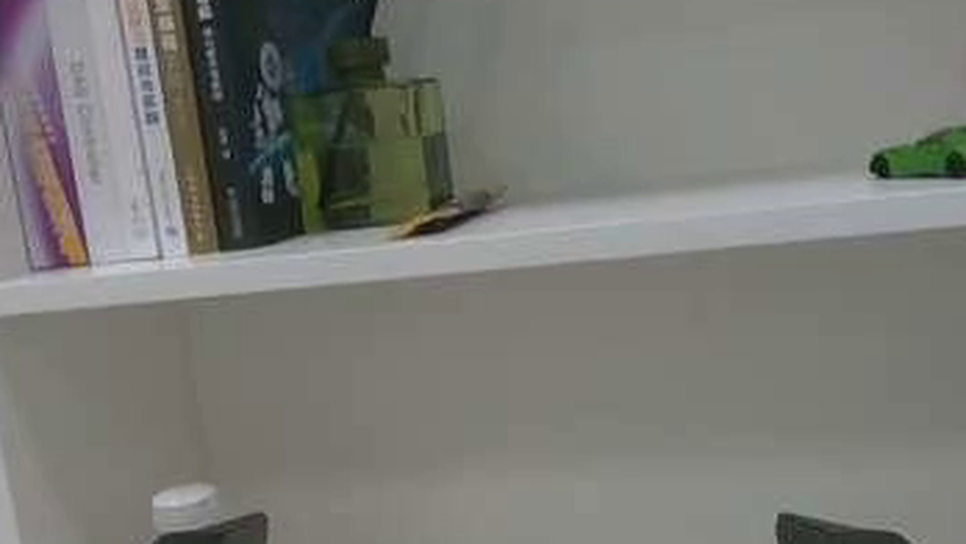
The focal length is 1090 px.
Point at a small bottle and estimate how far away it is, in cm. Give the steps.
Position in the image: (373, 156)
Opposite edges: (294, 141), (443, 122)
Apparent span = sqrt((443 - 294)**2 + (141 - 122)**2) = 150 px
Real span ~ 9.6 cm
Distance = focal length * real span / apparent span = 1090 * 9.6 / 150 = 69.8 cm
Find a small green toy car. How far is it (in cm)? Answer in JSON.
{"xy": [959, 151], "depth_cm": 53.5}
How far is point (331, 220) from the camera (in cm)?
70.9
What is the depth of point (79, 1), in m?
0.649
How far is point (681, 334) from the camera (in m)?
0.788
